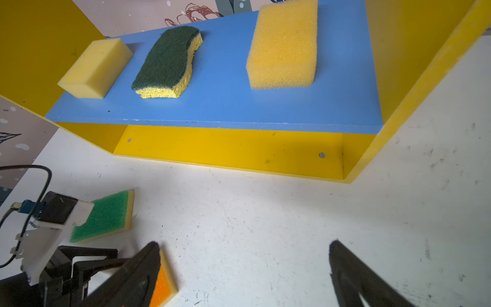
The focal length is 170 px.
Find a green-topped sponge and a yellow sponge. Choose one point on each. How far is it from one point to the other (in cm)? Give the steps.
Green-topped sponge: at (110, 218), depth ≈ 32.1 cm
Yellow sponge: at (282, 60), depth ≈ 17.1 cm
Gap in the image plane ≈ 35.1 cm
Depth gap = 32.1 − 17.1 = 15.0 cm
Total distance = √(gap in the image plane² + depth gap²) = √(35.1² + 15.0²) = 38.2 cm
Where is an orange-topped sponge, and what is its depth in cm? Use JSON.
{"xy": [166, 289], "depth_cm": 24.9}
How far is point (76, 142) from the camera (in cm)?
48.4
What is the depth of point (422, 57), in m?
0.102
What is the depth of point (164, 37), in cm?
25.6
